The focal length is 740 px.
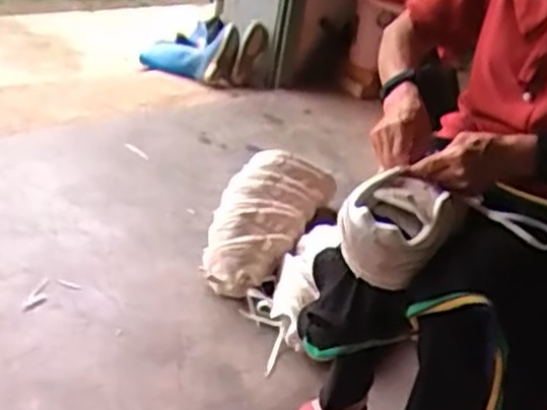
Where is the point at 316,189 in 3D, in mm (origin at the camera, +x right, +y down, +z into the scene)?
(94, -35, 1637)

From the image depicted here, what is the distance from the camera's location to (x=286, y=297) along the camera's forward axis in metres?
1.314

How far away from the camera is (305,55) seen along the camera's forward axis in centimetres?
197.6

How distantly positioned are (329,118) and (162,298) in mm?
856

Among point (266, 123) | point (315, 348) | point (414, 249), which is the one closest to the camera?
point (414, 249)

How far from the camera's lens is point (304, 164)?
159.1cm

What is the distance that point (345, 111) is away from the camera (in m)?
2.085

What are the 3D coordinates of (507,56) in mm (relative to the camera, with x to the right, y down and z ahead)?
(326, -207, 1035)

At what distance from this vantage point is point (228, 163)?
1729 millimetres

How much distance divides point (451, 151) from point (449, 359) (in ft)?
0.836

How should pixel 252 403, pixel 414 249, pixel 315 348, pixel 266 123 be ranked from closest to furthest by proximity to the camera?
pixel 414 249 → pixel 315 348 → pixel 252 403 → pixel 266 123

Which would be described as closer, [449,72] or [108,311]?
[108,311]

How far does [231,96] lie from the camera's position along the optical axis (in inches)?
74.73

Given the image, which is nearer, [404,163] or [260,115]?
[404,163]

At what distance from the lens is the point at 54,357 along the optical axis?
1.232 metres

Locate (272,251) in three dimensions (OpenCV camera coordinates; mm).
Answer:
(-2, 88, 1400)

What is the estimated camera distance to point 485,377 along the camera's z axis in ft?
2.895

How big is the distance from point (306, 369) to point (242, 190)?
15.13 inches

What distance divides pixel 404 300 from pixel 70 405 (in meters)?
0.554

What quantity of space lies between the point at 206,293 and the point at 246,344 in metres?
0.148

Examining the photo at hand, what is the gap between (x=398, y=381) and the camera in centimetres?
121.7

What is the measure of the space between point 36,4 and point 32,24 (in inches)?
4.75
